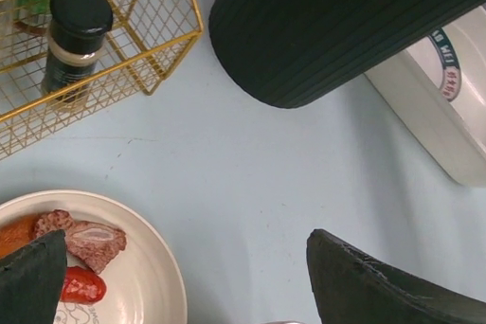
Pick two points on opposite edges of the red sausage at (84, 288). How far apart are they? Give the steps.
Actual span ≈ 2.6 cm
Edge pixels: (81, 303), (88, 270)
Apparent span = sqrt((88 - 81)^2 + (303 - 270)^2) = 34 px
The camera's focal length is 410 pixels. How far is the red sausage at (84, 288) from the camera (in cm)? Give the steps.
Distance = focal length * actual span / apparent span = 410 * 2.6 / 34 = 31.4 cm
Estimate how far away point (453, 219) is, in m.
0.60
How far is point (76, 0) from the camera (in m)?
0.27
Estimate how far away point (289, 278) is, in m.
0.44
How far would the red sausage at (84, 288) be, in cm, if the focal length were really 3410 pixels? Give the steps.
Distance = focal length * actual span / apparent span = 3410 * 2.6 / 34 = 260.8 cm
